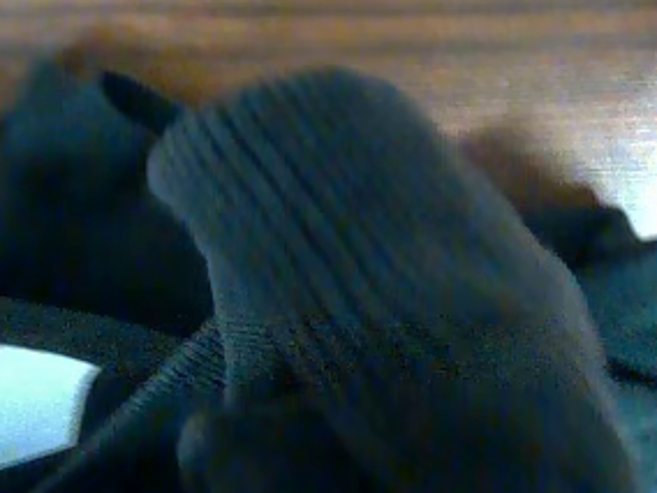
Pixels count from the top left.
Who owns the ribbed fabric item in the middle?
The photo can't show who owns it.
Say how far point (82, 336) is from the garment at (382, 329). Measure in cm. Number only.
7.4
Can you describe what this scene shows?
A dark grey, ribbed piece of knitted fabric, which looks like a sock or a cuff, fills the middle of the view. More dark and teal fabric lies around it, with a brown wood-grain surface behind. A pale patch shows at the lower left.
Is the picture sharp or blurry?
It is blurry and grainy.
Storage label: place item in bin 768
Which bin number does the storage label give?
Bin 768
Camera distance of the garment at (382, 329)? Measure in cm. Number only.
8.4
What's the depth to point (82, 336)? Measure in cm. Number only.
13.7
